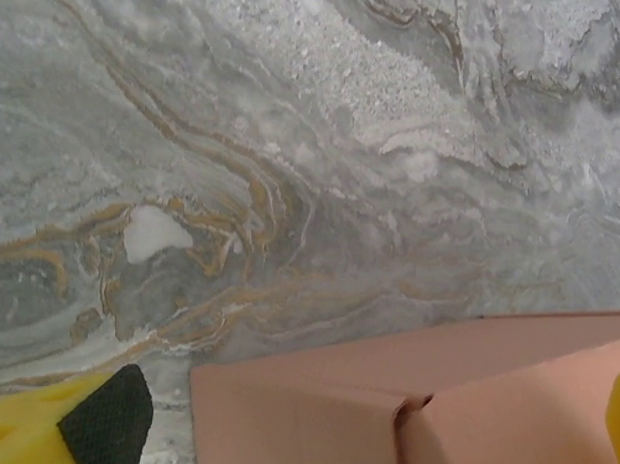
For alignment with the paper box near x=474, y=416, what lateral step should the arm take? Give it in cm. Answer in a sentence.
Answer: It comes to 1.9 centimeters to the right.
